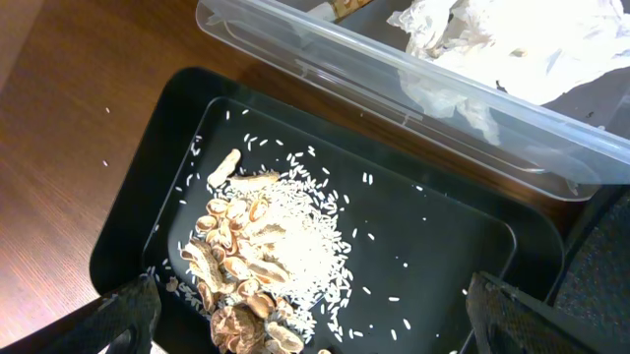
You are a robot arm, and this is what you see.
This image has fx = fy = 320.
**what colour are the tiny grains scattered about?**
white

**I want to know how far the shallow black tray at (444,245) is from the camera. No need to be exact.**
204 mm

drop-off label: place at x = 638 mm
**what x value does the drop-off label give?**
638 mm

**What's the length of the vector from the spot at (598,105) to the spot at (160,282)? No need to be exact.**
332 mm

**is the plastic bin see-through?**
yes, the bin is made of clear plastic.

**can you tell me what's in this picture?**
a black tray holding peanut shells and scattered white rice-like grains sits on a wooden surface, next to a clear plastic bin with crumpled white material in it.

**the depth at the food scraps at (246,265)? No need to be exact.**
239 mm

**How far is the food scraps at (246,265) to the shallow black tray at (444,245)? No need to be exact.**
140 mm

